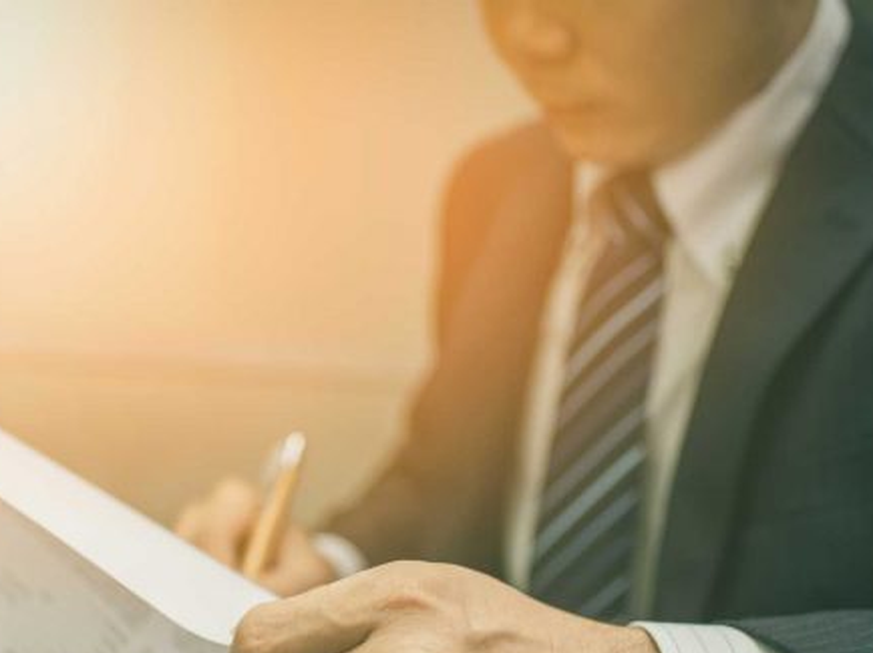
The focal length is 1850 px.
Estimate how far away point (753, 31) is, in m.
1.013
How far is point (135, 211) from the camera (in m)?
1.314
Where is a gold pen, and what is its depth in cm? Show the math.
Position in the image: (274, 505)
Edge pixels: (252, 579), (298, 432)
Size in the image = √((298 − 252)² + (579 − 432)²) = 154 px
Actual size ≈ 7.7 cm
Depth = focal length × actual size ÷ size in the image = 1850 × 7.7 ÷ 154 = 92.5 cm
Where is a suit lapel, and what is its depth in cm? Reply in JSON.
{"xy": [791, 294], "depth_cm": 95.7}
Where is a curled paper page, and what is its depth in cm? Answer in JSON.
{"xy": [21, 635], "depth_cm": 73.7}
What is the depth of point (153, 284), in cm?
133.4
